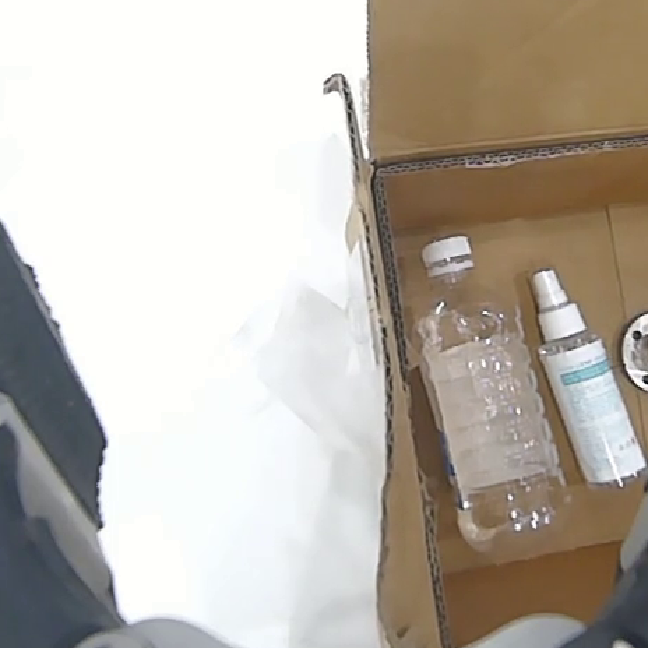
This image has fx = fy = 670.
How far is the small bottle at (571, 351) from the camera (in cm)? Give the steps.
Physical span: about 13.9 cm
Edge pixels: (542, 269), (620, 484)
Apparent span = sqrt((620 - 542)^2 + (484 - 269)^2) = 229 px
Distance = focal length * physical span / apparent span = 670 * 13.9 / 229 = 40.7 cm
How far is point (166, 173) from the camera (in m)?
0.447
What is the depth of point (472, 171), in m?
0.317
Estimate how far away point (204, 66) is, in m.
0.460
